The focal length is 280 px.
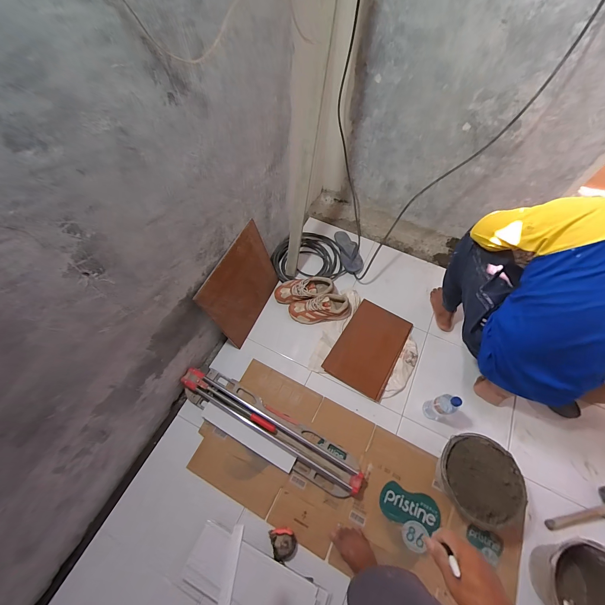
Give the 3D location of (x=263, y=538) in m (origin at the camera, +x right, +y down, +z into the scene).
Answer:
(-0.130, 0.780, 0.933)

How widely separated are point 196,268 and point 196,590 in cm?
100.6

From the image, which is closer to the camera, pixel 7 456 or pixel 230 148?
pixel 7 456

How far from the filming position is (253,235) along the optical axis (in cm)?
113.4

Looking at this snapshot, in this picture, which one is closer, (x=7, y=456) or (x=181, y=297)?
(x=7, y=456)

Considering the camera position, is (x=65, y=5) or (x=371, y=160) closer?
(x=65, y=5)

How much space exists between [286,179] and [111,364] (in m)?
0.97

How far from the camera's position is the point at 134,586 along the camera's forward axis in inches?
34.50

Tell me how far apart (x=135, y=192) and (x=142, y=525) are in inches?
42.44

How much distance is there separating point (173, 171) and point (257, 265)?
56.9cm

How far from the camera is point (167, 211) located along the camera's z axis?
70.1 cm

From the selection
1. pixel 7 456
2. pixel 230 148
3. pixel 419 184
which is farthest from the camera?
pixel 419 184

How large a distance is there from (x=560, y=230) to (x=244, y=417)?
115.0cm

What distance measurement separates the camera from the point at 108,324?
0.66m

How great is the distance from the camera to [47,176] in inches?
18.25

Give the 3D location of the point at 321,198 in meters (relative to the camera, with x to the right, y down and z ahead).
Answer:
(0.117, -0.636, 1.717)

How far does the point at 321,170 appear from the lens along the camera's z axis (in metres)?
1.65

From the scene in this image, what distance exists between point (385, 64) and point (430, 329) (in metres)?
1.13

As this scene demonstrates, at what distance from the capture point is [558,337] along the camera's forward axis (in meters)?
0.79

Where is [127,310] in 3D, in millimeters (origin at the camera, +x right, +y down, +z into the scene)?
(-431, 19, 694)

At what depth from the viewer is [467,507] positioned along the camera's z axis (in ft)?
2.85

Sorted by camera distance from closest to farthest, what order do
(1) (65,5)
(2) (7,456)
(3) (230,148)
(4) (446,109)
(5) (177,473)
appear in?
(1) (65,5)
(2) (7,456)
(3) (230,148)
(5) (177,473)
(4) (446,109)

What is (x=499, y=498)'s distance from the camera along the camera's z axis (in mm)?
863
